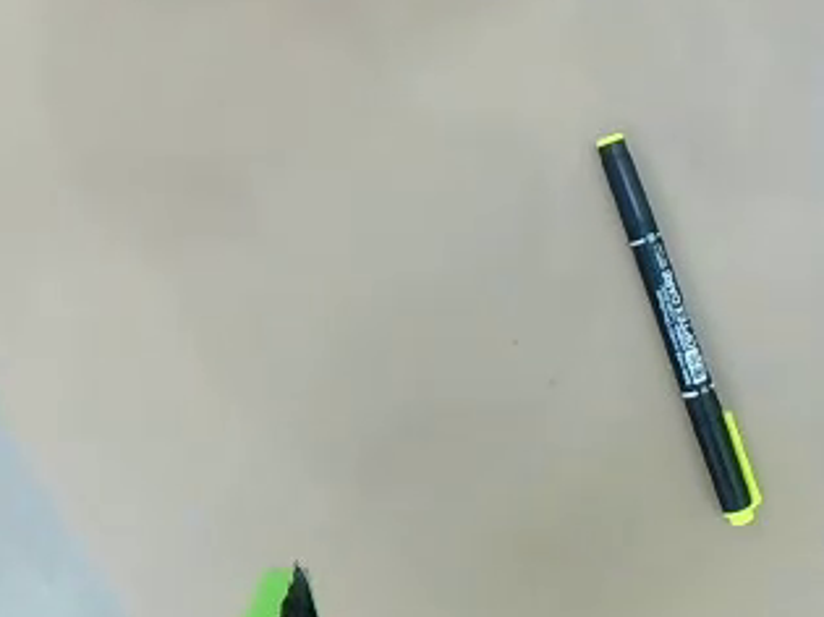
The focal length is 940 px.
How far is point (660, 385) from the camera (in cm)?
31.4
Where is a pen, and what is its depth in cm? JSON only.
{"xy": [712, 424], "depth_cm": 30.3}
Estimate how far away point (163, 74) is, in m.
0.320
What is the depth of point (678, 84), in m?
0.298
